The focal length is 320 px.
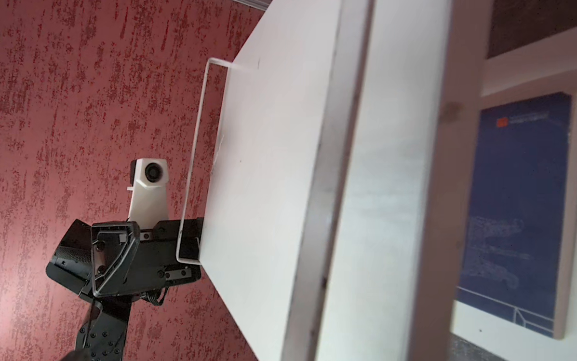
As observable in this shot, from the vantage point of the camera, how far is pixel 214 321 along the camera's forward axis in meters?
0.797

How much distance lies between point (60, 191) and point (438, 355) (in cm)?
76.6

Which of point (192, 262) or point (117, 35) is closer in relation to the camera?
point (192, 262)

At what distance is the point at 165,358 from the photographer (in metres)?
0.759

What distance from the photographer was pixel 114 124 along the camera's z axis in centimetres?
66.2

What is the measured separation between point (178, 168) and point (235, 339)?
0.436 meters

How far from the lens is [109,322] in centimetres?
36.8

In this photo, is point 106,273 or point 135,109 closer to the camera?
point 106,273

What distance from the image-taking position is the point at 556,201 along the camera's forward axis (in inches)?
8.59

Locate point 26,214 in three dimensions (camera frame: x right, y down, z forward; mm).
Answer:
(-561, 67, 612)

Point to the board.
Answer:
(271, 181)

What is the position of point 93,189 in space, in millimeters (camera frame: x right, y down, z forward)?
(-434, 18, 659)

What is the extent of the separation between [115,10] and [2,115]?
1.009ft

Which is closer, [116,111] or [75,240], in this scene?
[75,240]

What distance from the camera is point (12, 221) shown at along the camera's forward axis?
603 millimetres

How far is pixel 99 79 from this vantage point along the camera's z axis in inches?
25.30

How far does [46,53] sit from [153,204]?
49.0cm

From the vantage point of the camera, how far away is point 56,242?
64.0 cm
